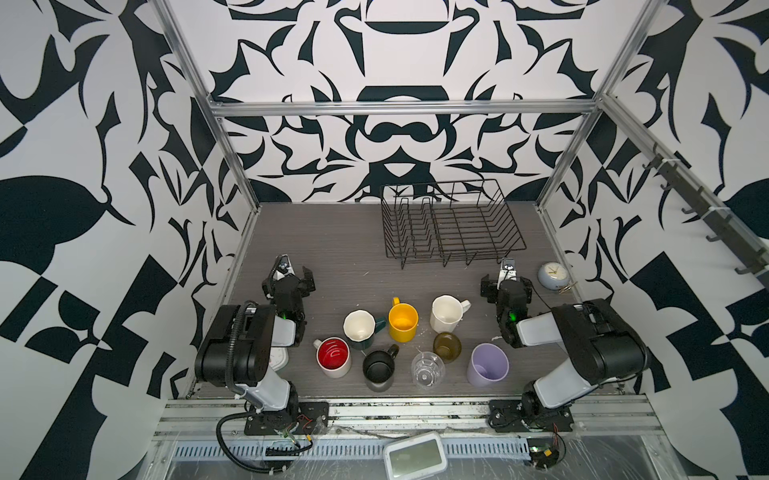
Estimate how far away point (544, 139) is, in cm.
106.4
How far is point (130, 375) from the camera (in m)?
0.669
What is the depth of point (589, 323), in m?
0.543
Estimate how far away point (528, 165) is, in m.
1.144
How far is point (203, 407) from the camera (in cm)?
78.8
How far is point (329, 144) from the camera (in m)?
1.078
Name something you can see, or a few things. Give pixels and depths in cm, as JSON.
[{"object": "black mug", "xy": [379, 366], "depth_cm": 82.7}, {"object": "cream white mug", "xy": [447, 311], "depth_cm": 88.8}, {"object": "clear glass cup", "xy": [428, 368], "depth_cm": 83.0}, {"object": "lilac plastic cup", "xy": [490, 365], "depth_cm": 79.5}, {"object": "olive glass cup", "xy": [447, 346], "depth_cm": 85.9}, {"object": "yellow mug", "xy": [403, 319], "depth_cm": 90.2}]
